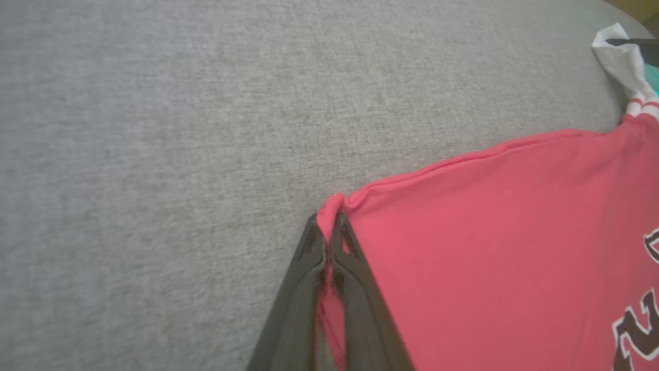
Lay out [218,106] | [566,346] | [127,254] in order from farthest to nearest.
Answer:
1. [566,346]
2. [218,106]
3. [127,254]

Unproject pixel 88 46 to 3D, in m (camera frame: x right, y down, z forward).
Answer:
(-0.084, -0.049, 0.088)

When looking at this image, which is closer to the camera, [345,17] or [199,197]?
[199,197]

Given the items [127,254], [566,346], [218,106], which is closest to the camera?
[127,254]

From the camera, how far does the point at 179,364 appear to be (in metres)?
0.072

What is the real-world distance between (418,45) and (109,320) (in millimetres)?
172

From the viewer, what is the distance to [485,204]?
0.126m

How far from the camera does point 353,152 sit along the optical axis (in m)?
0.108

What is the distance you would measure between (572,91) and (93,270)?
0.282m

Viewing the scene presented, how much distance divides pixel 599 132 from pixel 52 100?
11.81 inches

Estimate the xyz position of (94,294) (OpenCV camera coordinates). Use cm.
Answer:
(-6.8, 3.1, 7.0)

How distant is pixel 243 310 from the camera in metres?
0.081

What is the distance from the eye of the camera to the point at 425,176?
116mm

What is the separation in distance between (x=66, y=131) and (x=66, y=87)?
16mm

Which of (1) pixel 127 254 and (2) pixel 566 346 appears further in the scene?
(2) pixel 566 346

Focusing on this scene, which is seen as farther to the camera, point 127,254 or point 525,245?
point 525,245

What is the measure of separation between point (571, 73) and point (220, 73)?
244 millimetres

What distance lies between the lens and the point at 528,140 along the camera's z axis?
14.8cm

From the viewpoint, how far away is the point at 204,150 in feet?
0.295

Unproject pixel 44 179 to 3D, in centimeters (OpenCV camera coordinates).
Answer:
(-8.6, -0.2, 7.3)

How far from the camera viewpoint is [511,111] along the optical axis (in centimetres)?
15.0

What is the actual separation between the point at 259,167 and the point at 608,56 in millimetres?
317

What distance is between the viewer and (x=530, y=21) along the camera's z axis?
192 mm
